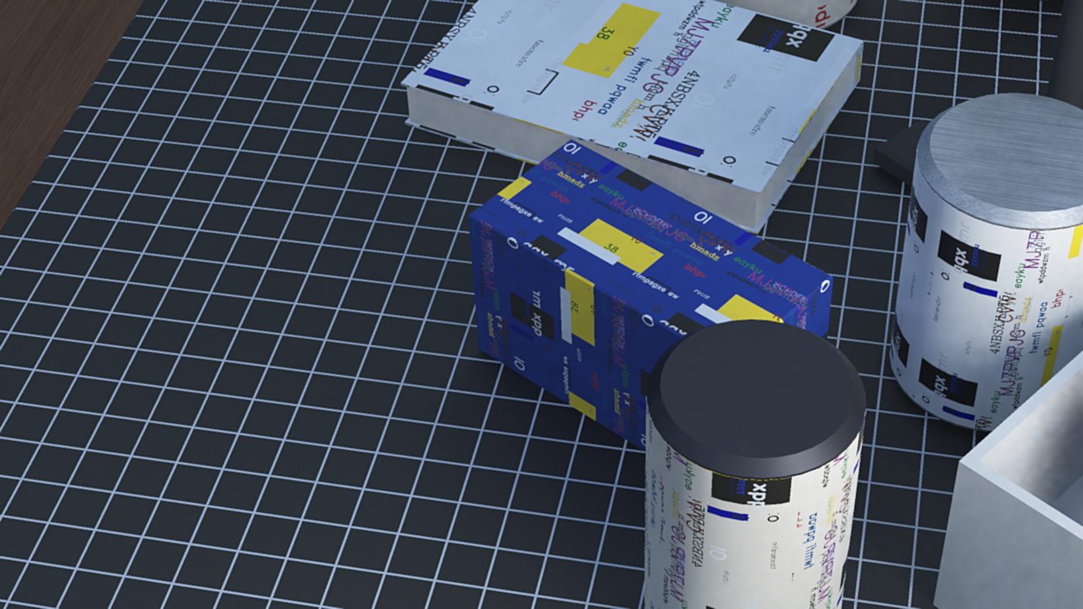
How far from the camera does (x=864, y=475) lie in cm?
70.4

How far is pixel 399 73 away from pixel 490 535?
285 millimetres

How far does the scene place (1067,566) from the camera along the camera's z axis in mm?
596

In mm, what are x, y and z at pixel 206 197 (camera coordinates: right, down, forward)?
(-147, -47, 832)

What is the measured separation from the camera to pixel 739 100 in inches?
32.78

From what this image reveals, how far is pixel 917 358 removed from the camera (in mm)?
710

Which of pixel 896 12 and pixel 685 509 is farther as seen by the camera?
pixel 896 12

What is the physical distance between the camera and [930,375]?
708 mm

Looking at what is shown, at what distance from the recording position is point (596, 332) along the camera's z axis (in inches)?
27.30

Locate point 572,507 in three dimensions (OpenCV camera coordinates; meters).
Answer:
(0.011, 0.075, 0.698)

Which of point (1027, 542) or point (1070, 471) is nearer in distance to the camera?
point (1027, 542)

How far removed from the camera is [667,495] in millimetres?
578

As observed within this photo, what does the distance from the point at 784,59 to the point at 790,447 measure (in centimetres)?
33.9

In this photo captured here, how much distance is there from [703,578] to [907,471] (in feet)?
0.481

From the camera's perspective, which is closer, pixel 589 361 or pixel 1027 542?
pixel 1027 542

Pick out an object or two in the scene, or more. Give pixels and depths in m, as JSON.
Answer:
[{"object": "can", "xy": [750, 469], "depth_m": 0.550}]

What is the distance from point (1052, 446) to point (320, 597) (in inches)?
10.27

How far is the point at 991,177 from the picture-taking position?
65.6cm
